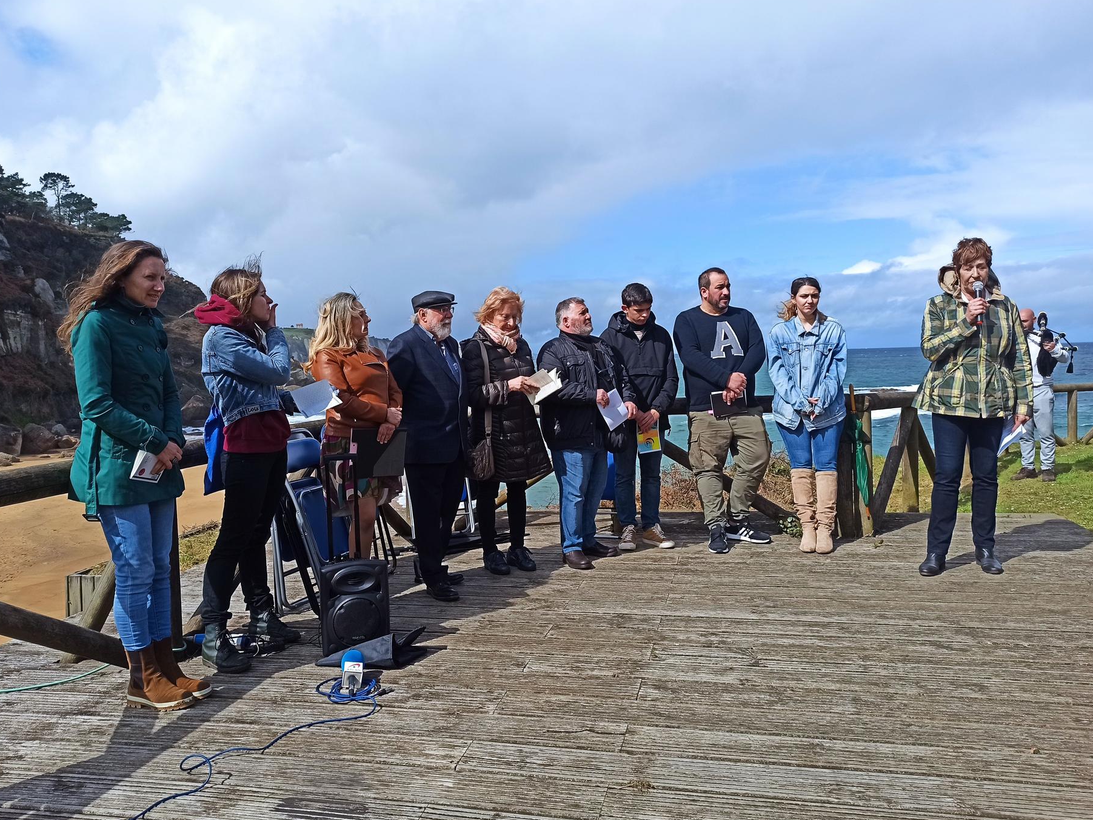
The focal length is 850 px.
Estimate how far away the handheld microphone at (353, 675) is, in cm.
341.2
